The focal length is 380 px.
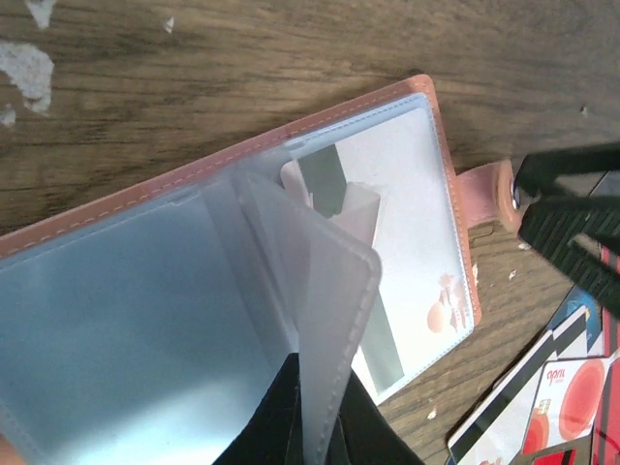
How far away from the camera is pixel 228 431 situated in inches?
4.23

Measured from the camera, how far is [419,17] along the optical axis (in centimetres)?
12.7

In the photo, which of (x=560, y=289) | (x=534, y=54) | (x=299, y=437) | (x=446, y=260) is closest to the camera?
(x=299, y=437)

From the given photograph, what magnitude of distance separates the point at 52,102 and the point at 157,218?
0.033 meters

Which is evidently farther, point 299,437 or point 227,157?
point 227,157

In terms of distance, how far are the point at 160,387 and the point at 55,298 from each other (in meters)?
0.033

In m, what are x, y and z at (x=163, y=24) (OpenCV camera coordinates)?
(-0.036, -0.050, 0.089)

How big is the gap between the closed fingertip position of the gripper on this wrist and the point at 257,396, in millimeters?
24

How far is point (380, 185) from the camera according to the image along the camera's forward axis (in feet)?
0.380

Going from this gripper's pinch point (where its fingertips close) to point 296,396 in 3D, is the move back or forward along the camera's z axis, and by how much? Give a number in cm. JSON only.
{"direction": "back", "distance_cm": 2.7}

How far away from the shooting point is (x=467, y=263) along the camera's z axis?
15.0 centimetres

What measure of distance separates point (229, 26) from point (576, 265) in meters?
0.128

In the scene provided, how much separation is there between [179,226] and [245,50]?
0.049 metres

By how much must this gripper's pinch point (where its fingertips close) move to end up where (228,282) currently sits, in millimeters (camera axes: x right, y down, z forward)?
(-23, -23, 4)

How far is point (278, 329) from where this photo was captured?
106 mm

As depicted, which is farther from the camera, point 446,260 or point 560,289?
point 560,289

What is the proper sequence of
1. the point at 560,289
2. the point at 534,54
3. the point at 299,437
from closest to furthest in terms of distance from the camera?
the point at 299,437 → the point at 534,54 → the point at 560,289

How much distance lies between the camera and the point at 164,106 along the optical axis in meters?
0.092

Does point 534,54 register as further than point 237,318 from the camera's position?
Yes

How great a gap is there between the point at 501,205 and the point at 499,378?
0.094 meters

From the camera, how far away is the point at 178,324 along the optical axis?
0.311ft

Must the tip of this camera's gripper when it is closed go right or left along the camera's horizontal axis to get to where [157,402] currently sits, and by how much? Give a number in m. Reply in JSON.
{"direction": "left", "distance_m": 0.041}

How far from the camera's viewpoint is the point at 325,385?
0.073m

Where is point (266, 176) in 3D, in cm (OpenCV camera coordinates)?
(-1.2, -1.5, 9.9)

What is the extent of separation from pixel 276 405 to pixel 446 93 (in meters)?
0.123

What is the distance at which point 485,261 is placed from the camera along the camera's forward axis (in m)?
0.167

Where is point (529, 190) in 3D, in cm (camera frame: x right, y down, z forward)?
(9.3, -2.0, 16.2)
